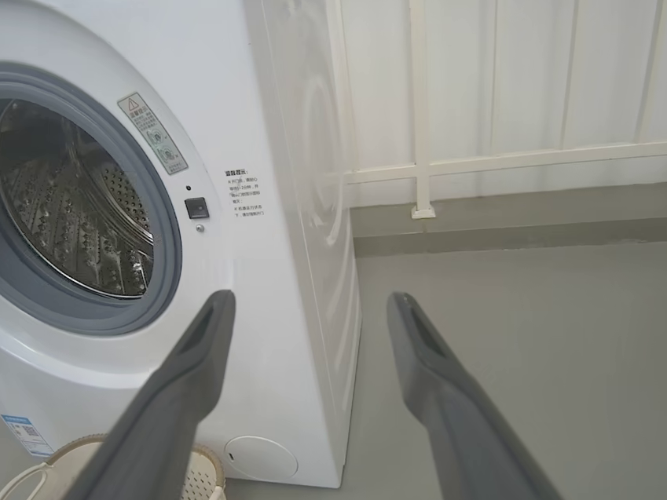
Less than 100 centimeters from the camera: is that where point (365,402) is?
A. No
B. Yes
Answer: B
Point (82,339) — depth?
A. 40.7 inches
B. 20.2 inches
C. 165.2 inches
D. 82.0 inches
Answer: B
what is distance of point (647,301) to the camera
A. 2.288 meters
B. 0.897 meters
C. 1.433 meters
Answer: B
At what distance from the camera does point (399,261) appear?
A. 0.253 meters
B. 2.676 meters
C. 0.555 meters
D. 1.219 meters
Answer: D
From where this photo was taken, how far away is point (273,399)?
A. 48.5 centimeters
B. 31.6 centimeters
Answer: A
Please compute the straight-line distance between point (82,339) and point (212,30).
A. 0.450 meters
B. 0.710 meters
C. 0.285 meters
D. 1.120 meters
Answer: A
